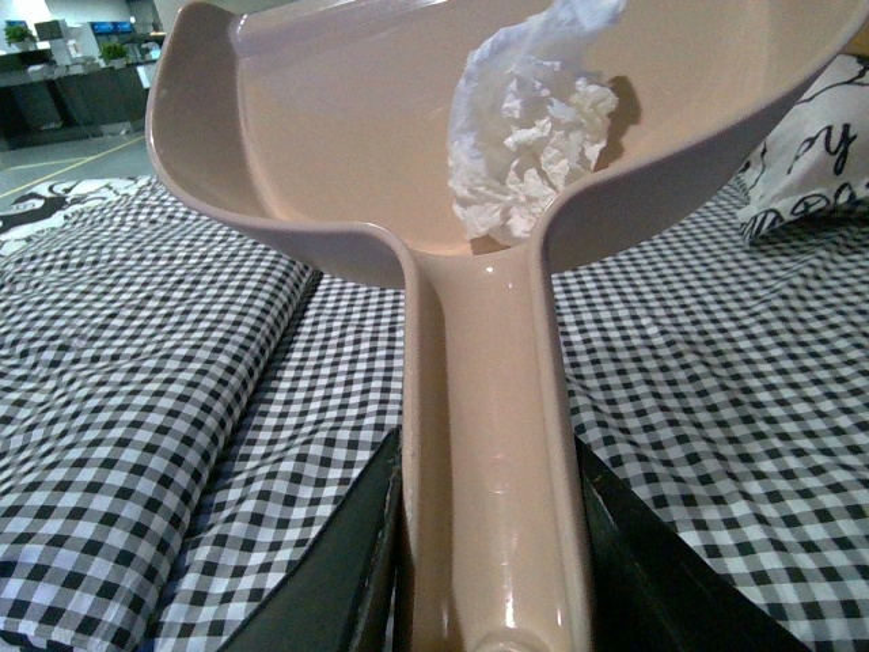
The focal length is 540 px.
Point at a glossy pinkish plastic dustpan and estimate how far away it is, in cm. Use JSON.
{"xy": [341, 136], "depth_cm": 21.3}
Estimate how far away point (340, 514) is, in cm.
7.4
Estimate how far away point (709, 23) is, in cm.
17.2
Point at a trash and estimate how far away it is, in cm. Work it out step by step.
Location: (523, 136)
Endpoints: (451, 113), (608, 126)
Span in the image = √((608 - 451)² + (126 - 113)²) = 158 px
True span ≈ 4.9 cm
Distance from the camera = focal length · true span / span in the image = 540 · 4.9 / 158 = 16.7 cm
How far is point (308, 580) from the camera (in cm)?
6.4
